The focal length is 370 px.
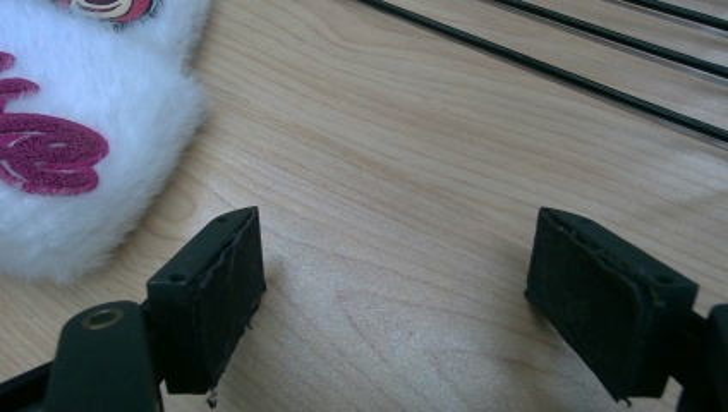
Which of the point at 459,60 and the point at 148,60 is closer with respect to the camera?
the point at 148,60

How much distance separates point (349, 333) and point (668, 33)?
0.577ft

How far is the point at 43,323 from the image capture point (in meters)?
0.099

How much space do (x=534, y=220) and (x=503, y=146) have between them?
2.9 cm

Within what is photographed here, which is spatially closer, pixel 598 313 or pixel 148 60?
pixel 598 313

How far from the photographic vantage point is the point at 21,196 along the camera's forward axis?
85 mm

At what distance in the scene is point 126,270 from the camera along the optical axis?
106 millimetres

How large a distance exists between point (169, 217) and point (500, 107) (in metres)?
0.119

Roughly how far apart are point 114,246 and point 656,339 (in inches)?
4.97

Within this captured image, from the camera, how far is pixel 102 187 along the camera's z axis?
0.097 m

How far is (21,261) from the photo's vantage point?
0.089 m

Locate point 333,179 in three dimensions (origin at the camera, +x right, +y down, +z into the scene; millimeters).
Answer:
(-9, -8, 121)

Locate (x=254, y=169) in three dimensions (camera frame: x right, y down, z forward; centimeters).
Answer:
(-3.6, -1.2, 12.3)

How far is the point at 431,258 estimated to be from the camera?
4.22 inches

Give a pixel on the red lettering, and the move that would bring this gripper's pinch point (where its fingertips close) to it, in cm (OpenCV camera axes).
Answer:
[47, 150], offset (-8.8, -2.0, -2.0)

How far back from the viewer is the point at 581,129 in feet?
0.426

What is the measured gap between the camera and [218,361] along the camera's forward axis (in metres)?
0.067

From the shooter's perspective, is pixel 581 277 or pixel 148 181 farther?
pixel 148 181
